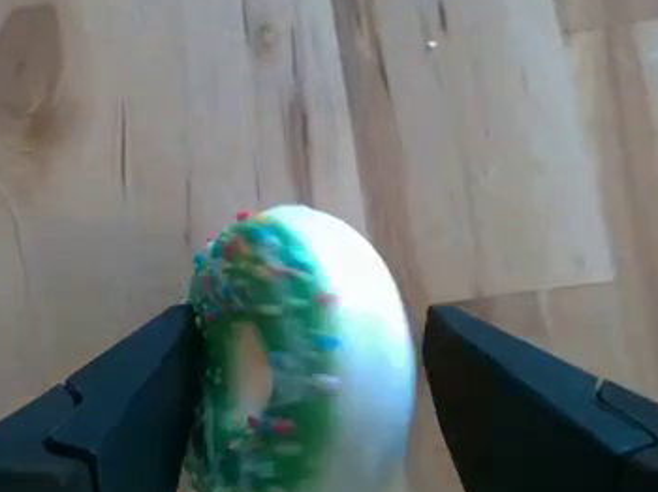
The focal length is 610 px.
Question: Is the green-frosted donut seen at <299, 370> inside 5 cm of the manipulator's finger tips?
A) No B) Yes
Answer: B

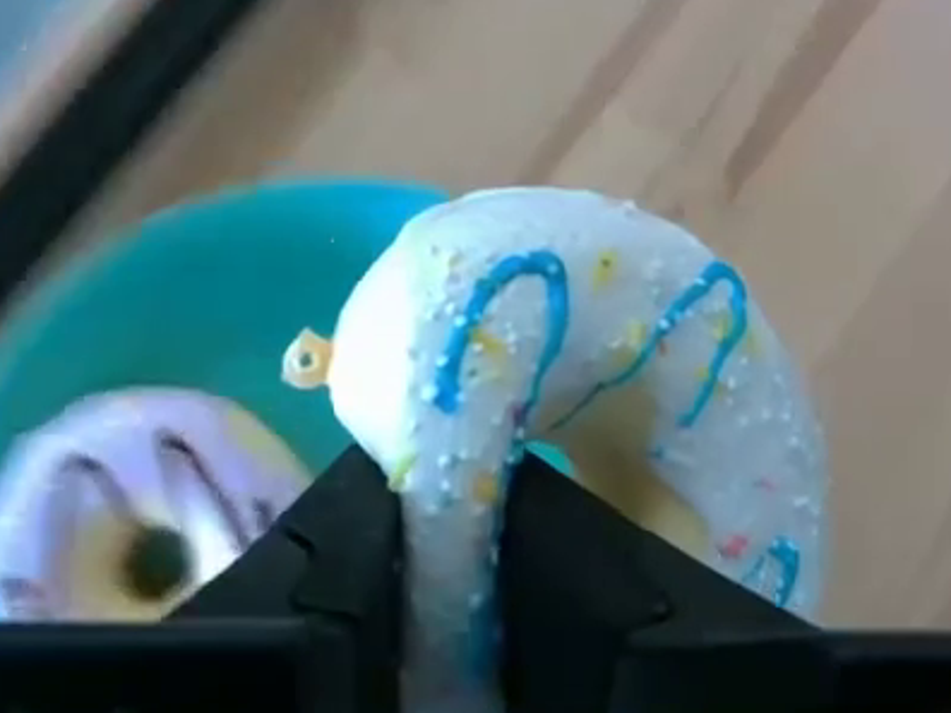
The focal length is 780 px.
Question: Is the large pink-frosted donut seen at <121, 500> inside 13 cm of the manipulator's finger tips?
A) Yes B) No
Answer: A

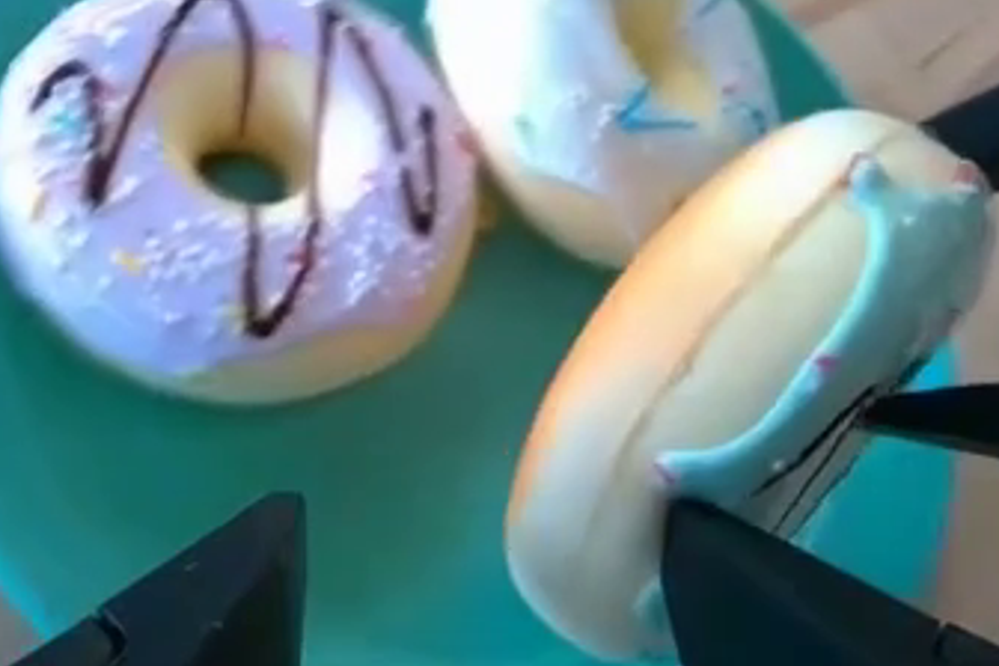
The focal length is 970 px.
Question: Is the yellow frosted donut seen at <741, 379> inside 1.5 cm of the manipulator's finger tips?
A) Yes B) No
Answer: B

